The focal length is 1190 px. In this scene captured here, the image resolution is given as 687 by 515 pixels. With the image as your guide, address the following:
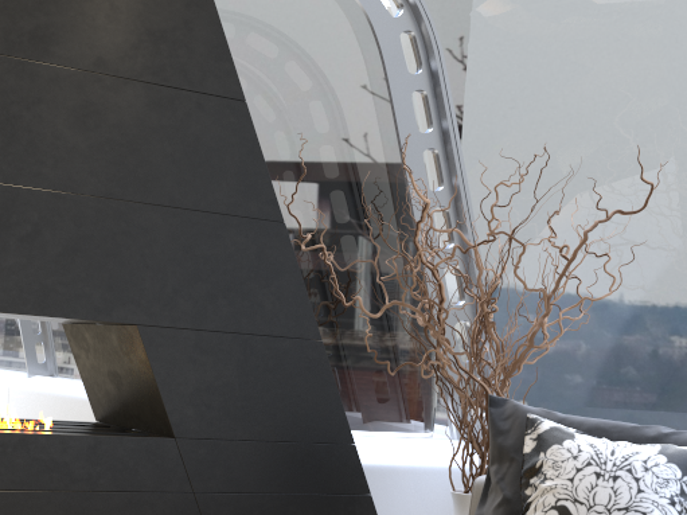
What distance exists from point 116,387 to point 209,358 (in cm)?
45

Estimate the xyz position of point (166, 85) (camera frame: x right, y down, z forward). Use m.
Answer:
(-0.64, -0.62, 4.31)

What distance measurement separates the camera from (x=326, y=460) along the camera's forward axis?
463 centimetres

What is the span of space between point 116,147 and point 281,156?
5.15ft

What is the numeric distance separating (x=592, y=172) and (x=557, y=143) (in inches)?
8.8

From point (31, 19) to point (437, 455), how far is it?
9.70 feet

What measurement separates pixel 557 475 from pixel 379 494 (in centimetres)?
175

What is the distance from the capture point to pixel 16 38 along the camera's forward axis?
157 inches

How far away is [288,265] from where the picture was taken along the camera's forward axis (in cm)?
457

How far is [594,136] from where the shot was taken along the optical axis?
18.8 feet

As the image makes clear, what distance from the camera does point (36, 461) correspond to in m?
3.97

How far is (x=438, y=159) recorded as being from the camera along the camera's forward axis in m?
6.17

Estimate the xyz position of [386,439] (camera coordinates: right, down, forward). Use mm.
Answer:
(208, 891, 5878)

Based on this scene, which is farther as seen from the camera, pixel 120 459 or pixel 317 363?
pixel 317 363

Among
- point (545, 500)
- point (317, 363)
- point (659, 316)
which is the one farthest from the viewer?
point (659, 316)

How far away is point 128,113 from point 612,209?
2546 millimetres

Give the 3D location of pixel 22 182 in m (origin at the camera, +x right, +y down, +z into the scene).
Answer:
(-1.09, -0.26, 3.98)

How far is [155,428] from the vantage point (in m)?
4.39

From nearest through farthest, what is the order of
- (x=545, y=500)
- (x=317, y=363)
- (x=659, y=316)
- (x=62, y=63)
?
(x=545, y=500)
(x=62, y=63)
(x=317, y=363)
(x=659, y=316)

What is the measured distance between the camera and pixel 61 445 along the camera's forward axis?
158 inches

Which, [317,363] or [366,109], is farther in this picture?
[366,109]

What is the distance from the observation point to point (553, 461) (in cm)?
392
